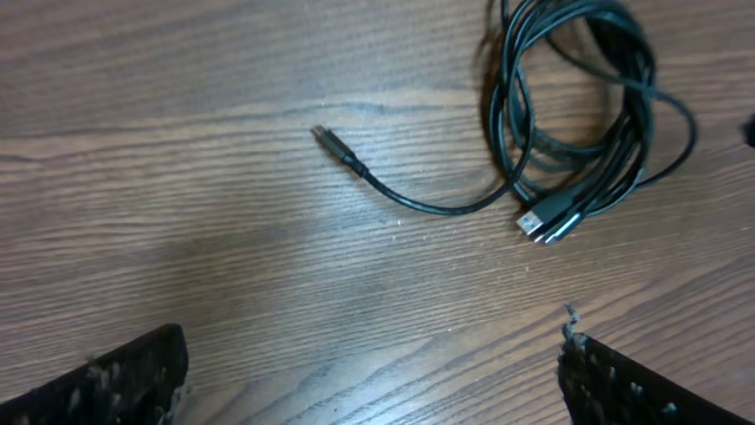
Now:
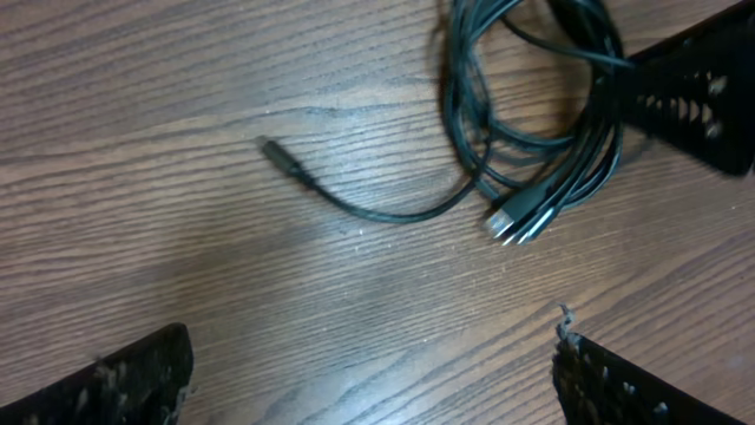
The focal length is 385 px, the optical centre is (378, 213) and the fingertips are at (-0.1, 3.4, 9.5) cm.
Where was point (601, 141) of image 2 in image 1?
[627, 155]
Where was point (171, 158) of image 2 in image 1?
[231, 140]
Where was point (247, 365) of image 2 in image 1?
[277, 340]
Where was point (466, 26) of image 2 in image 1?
[515, 40]
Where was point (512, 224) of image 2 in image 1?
[541, 225]
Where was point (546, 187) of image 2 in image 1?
[575, 193]
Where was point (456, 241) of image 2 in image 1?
[485, 238]
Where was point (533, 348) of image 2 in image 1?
[550, 346]
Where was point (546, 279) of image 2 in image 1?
[566, 281]
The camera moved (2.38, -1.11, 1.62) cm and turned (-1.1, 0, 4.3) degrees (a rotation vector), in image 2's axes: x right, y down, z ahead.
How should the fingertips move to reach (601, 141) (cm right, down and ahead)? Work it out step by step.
Match in image 1: (627, 155)
Lens distortion: small
Corrected for the turn = (627, 155) rotated by (1.1, 0, -4.3) degrees = (623, 129)
Parallax in x = 623 − 601 = 22 px
Pixels from centre = 623 − 378 = 245 px
Depth = (focal length × move right − pixels from centre × move ahead) ÷ parallax = (385 × 2.38 − 245 × 1.62) ÷ 22 = (916.3 − 396.9) ÷ 22 = 519.4 ÷ 22 = 23.6 cm
Right of the camera ≈ 13.8 cm
Down from the camera ≈ -4.5 cm
Offset = (right, down, depth) − fingertips = (13.8, -4.5, 23.6) − (-0.1, 3.4, 9.5) = (13.9, -7.9, 14.1) cm
Between the fingers? no
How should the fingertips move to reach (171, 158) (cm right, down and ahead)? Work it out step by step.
Match in image 1: (231, 140)
Lens distortion: small
Corrected for the turn = (231, 140) rotated by (1.1, 0, -4.3) degrees = (225, 144)
Parallax in x = 225 − 171 = 54 px
Pixels from centre = 225 − 378 = -153 px
Depth = (focal length × move right − pixels from centre × move ahead) ÷ parallax = (385 × 2.38 − (-153) × 1.62) ÷ 54 = (916.3 − (-247.86)) ÷ 54 = 1164.16 ÷ 54 = 21.6 cm
Right of the camera = (x − centre x) × depth ÷ focal length = (171 − 378) × 21.6 ÷ 385 = -11.6 cm
Down from the camera = (y − centre y) × depth ÷ focal length = (158 − 213) × 21.6 ÷ 385 = -3.1 cm
Offset = (right, down, depth) − fingertips = (-11.6, -3.1, 21.6) − (-0.1, 3.4, 9.5) = (-11.5, -6.5, 12.1) cm
Between the fingers? no
